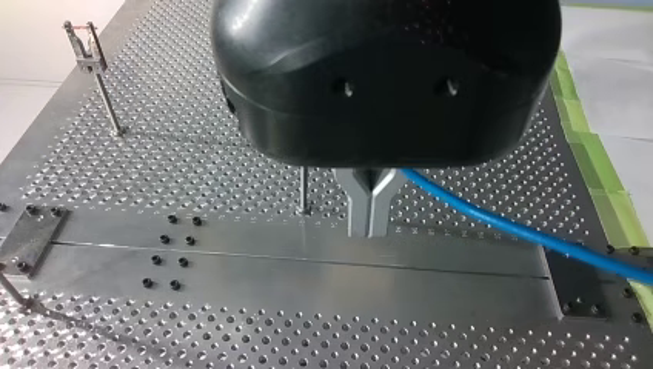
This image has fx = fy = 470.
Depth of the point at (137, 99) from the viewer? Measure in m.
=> 0.74 m.
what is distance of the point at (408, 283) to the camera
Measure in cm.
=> 52 cm.
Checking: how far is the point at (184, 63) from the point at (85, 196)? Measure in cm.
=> 31 cm.
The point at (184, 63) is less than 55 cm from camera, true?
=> No.
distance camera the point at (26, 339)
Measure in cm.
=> 47 cm.
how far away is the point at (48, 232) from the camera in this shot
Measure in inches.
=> 22 in.
